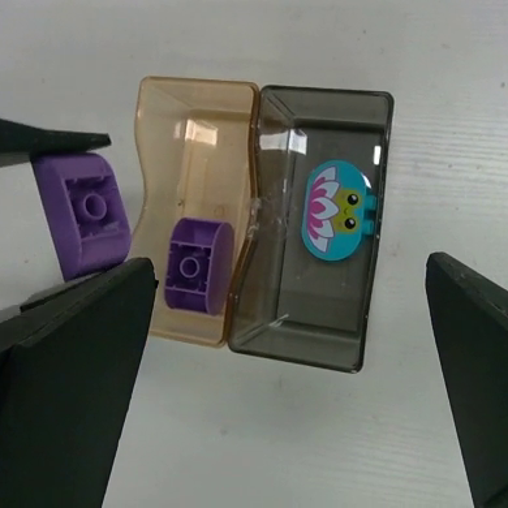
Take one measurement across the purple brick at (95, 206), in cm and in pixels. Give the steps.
Actual size ≈ 3.8 cm
Opposite edges: (47, 221), (122, 199)
Size in pixels = √((122 - 47)² + (221 - 199)²) = 78 px
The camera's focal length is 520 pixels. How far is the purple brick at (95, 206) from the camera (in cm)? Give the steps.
Depth = focal length · actual size / size in pixels = 520 · 3.8 / 78 = 25.3 cm
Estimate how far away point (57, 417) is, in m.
0.092
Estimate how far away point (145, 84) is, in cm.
32.4
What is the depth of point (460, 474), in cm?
32.9
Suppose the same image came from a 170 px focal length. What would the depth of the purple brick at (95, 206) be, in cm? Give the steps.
Depth = focal length · actual size / size in pixels = 170 · 3.8 / 78 = 8.3 cm
